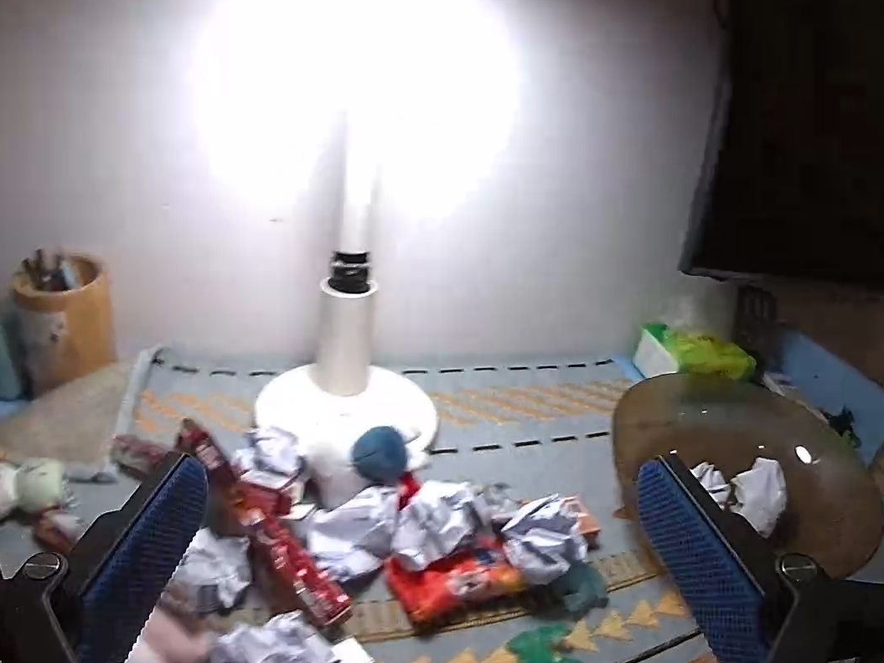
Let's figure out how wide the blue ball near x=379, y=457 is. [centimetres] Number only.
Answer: 3.7
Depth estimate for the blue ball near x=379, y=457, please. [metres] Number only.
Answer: 0.325
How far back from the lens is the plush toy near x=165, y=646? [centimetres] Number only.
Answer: 20.6
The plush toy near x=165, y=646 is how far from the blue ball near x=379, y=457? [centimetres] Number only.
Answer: 18.2
